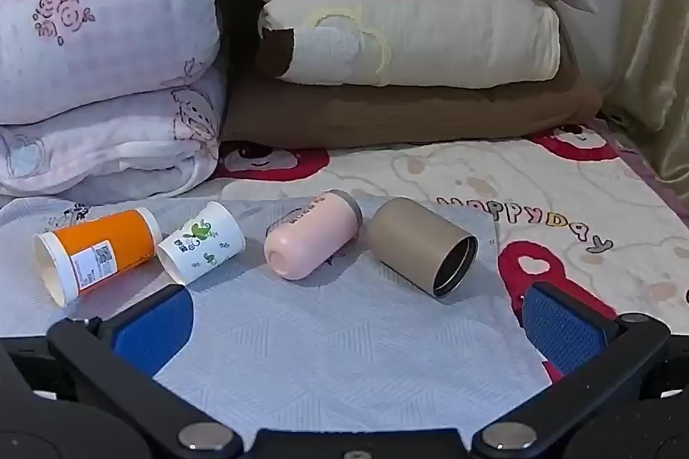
- answer left or right: which way must the orange cup at (x=77, y=258) move to be horizontally centred in the image?
- Right
- Imagine someone sliding the orange cup at (x=77, y=258) over to the grey-blue cloth at (x=345, y=348). Right or left, in the image?
- Right
- I need to know whether the tan cup at (x=425, y=248) is too wide for fingers that open to 5 cm. Is it?
- Yep
- With the white paper cup at (x=211, y=239) as the reference, is the tan cup at (x=425, y=248) to its left or right in the image?
- Right
- Which direction, right or left, gets the orange cup at (x=77, y=258) over to the pink bottle?
- Right
